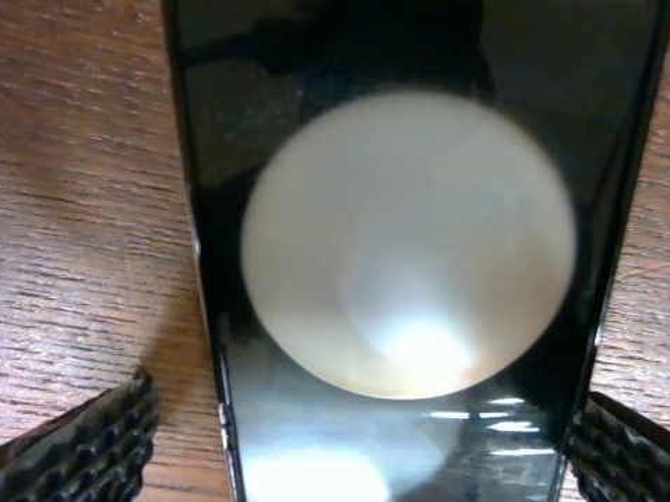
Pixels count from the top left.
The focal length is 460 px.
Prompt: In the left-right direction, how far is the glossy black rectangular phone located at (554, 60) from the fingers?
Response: 3.0 cm to the right

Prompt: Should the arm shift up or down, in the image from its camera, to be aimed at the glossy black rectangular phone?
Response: up

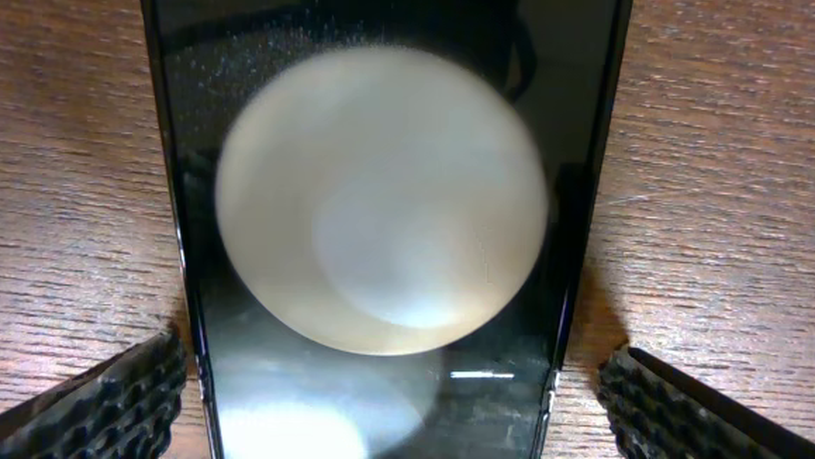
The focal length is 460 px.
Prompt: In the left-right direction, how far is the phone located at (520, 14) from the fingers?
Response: 1.9 cm to the right

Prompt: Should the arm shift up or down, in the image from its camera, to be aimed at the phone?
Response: up

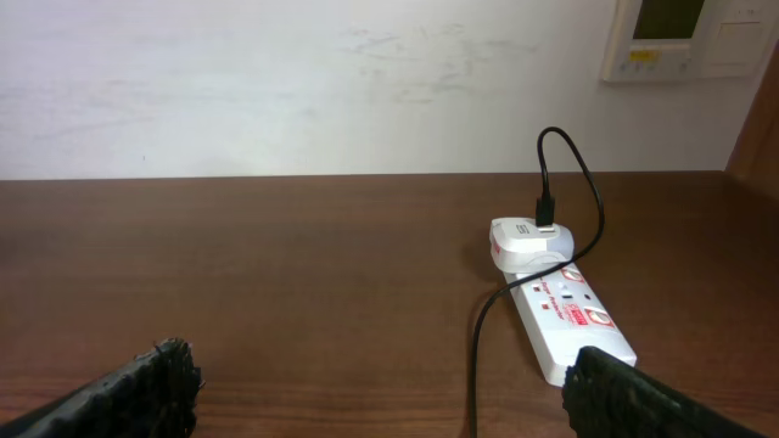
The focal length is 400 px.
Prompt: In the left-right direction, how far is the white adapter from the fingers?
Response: 14.0 cm to the right

